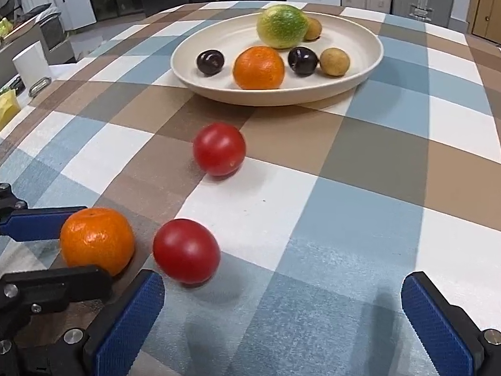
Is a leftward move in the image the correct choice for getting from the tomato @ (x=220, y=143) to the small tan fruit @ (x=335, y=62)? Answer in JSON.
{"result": "no"}
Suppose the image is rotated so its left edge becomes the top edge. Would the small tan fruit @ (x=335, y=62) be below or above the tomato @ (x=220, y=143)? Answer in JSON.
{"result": "below"}
